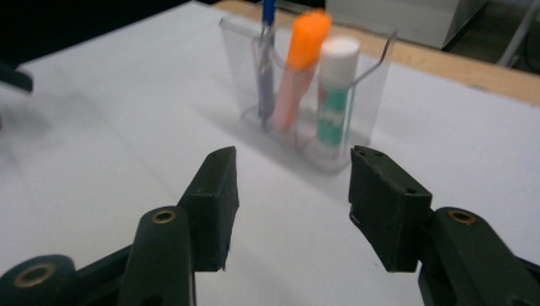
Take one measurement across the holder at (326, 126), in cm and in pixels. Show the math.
Physical span: about 13.0 cm
Opposite edges: (231, 67), (378, 105)
Span in pixels = sqrt((378 - 231)^2 + (105 - 67)^2) = 152 px
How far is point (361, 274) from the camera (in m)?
0.176
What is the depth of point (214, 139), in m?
0.279
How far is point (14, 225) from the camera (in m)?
0.228
